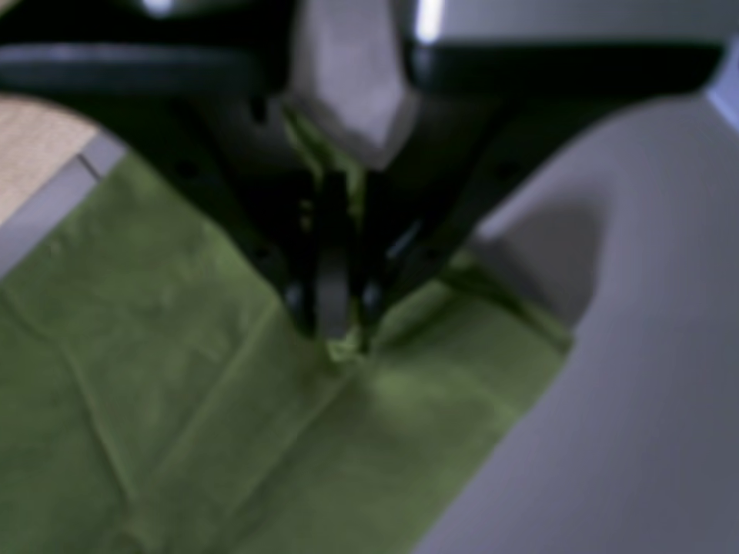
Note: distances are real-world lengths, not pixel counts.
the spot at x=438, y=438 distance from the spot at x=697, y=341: 76 mm
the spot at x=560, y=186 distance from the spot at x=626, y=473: 84 mm
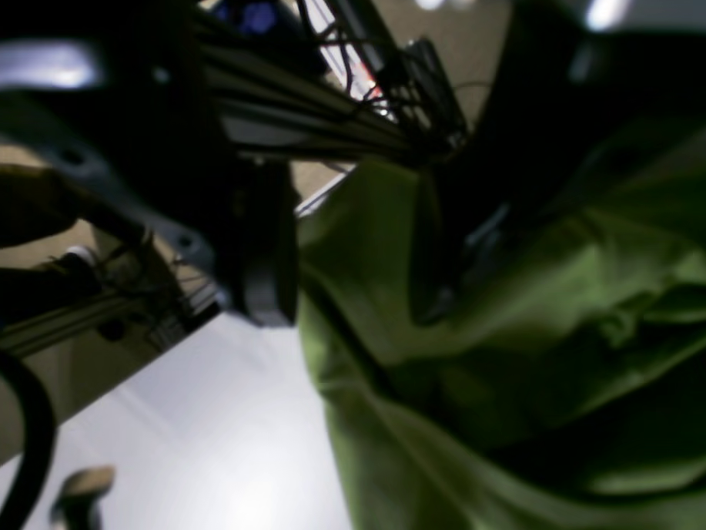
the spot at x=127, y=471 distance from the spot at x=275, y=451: 122 mm
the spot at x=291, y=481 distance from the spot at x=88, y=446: 164 mm
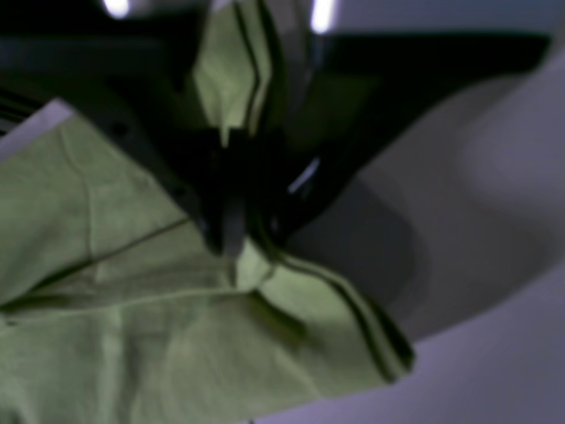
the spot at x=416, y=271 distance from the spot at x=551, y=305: 34 mm
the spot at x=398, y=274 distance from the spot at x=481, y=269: 22 mm
